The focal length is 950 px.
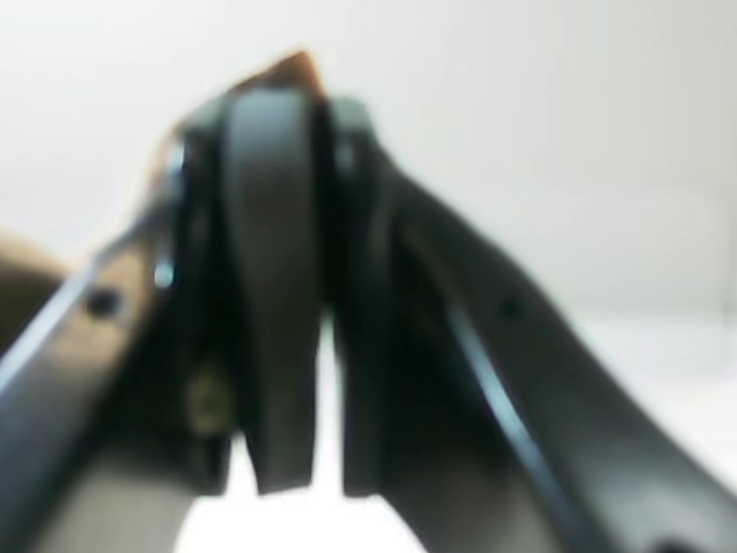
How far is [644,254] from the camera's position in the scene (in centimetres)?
58.3

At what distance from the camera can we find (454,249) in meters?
0.091

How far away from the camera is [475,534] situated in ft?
0.271

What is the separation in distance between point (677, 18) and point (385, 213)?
447mm

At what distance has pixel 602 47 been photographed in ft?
1.665

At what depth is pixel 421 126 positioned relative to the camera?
53.9 centimetres

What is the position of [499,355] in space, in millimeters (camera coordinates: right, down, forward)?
(10, 6, 78)

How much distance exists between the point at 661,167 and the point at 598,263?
70mm

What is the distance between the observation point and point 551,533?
6.6cm

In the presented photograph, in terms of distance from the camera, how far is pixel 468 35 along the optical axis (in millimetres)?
508

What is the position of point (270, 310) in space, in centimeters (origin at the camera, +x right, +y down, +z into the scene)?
(-1.0, 0.3, 9.7)

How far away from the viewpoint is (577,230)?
575 millimetres

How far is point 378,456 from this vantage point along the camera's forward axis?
103 mm

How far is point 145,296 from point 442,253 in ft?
0.091

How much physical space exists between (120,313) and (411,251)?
0.091 feet

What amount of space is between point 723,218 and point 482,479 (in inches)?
20.82

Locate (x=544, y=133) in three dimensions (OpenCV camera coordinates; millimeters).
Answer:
(98, -81, 540)
